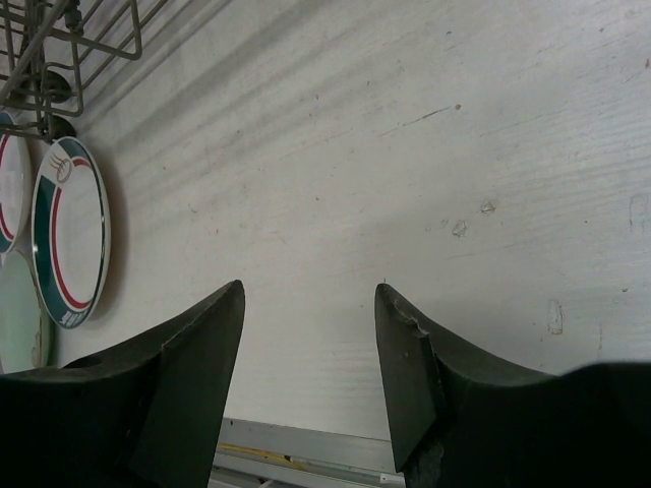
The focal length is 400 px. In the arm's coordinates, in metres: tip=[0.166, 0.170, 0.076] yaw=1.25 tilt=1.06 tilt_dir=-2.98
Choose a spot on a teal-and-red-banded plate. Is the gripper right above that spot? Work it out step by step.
Teal-and-red-banded plate: at (71, 221)
Where the gripper would land: (397, 283)
Error right in the picture ~ -0.406 m
Error up in the picture ~ 0.046 m
Picture right, in the arm's axes = (cos(yaw), sin(yaw)) = (cos(1.25), sin(1.25)) = (0.315, 0.949)
Picture up, in the arm's axes = (-sin(yaw), cos(yaw)) = (-0.949, 0.315)
Move = error right * picture right + error up * picture up = -0.406 * (0.315, 0.949) + 0.046 * (-0.949, 0.315) = (-0.172, -0.371) m
New position = tip + move = (0.166, 0.170) + (-0.172, -0.371) = (-0.006, -0.201) m
Distance to move = sqrt((-0.172)**2 + (-0.371)**2) = 0.409 m
Lined up (within 0.02 m)? 0.409 >= 0.02, so no
